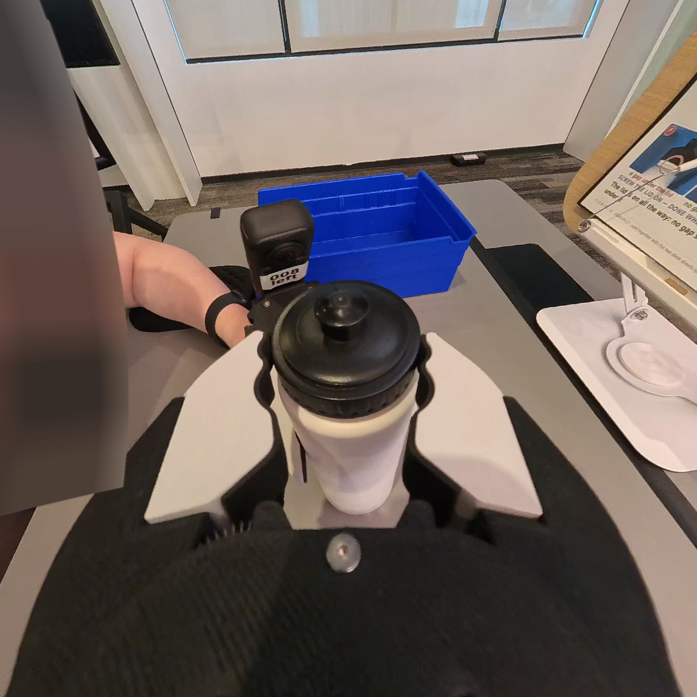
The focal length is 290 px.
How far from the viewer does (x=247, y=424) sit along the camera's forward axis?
0.080 m

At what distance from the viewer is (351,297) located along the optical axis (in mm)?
119

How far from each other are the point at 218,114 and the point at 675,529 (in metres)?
3.064

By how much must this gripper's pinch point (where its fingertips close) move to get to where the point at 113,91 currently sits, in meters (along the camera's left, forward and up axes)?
(1.529, 1.756, 1.664)

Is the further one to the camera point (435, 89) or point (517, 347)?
point (435, 89)

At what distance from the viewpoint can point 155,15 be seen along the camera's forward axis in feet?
6.035

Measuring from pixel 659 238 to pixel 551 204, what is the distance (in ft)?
7.975

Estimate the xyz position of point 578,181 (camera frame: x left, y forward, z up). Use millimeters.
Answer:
(-258, 328, 187)

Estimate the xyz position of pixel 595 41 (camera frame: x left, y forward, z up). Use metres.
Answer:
(-1.898, 2.250, 2.359)

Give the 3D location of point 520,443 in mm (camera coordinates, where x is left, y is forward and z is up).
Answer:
(-44, 75, -24)

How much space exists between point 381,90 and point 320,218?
2526 mm

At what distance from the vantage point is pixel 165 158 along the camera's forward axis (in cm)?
221.7

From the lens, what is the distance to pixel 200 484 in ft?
0.214

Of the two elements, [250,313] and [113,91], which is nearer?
[250,313]

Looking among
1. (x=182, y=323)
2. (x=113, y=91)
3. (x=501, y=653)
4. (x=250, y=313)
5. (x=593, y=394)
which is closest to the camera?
(x=501, y=653)

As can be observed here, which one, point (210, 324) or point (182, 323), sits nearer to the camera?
point (210, 324)

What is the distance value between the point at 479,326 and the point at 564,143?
3.574 meters

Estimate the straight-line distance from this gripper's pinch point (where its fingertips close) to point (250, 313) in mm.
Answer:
126

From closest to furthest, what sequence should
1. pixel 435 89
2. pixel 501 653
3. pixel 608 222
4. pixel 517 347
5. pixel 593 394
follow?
pixel 501 653, pixel 608 222, pixel 593 394, pixel 517 347, pixel 435 89

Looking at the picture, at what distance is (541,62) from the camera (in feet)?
7.544

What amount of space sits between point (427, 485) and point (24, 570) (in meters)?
0.382

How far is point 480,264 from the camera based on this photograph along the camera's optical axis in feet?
1.626

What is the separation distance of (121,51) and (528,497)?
290.1 cm

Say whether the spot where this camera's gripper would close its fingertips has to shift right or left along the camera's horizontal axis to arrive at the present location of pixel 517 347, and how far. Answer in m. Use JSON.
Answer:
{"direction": "right", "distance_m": 0.223}

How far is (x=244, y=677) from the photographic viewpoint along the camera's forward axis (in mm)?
38

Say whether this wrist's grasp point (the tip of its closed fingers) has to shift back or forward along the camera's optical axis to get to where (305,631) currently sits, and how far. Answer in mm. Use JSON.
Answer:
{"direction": "back", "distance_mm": 104}

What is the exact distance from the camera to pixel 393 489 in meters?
0.280
